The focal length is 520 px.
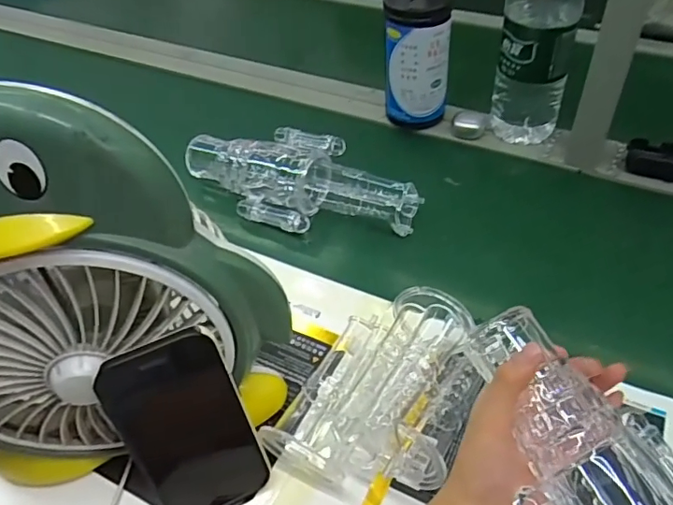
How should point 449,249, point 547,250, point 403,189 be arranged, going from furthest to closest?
1. point 449,249
2. point 547,250
3. point 403,189

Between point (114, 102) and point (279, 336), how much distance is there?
83.2 cm

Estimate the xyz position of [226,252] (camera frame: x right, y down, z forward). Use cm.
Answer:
(-7.4, 0.0, 36.1)

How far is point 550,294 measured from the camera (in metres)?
0.799

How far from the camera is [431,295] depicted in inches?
16.48

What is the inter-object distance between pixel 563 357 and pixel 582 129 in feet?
1.364

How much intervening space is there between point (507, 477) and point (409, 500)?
0.352 feet

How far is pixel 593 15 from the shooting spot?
588 mm

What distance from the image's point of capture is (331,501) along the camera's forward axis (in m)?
0.398

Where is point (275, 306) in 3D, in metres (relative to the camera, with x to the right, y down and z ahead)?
(-0.045, 0.040, 0.397)

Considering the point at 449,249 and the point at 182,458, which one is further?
the point at 449,249

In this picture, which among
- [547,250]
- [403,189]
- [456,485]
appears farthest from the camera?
[547,250]

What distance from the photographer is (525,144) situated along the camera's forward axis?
0.704 meters

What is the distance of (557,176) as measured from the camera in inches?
27.12

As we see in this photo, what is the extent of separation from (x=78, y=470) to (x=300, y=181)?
0.345 metres

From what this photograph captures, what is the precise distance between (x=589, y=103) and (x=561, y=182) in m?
0.119

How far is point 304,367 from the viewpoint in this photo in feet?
1.587

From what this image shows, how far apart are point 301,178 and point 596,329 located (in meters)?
0.611

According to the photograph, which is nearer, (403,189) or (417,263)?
(403,189)

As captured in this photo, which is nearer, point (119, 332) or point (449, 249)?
point (119, 332)

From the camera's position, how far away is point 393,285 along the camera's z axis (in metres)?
0.890

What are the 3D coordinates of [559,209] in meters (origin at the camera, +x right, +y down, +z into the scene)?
(0.318, -0.061, 0.719)

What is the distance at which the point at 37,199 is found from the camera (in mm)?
289
